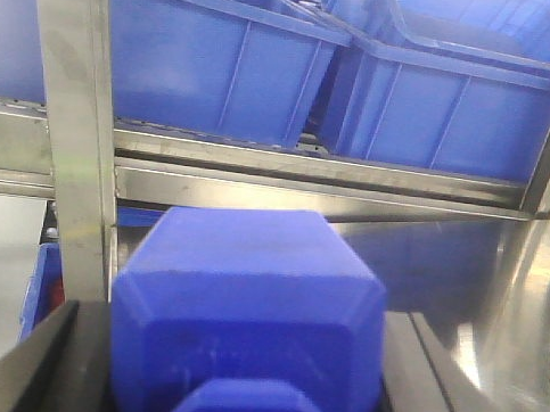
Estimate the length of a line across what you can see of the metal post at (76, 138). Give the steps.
Actual size ≈ 6.2 cm
Endpoints: (50, 140), (111, 137)
Apparent size = √((111 − 50)² + (140 − 137)²) = 61 px
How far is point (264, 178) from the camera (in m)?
0.696
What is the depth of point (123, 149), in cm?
65.4
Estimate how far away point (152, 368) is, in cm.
7.8
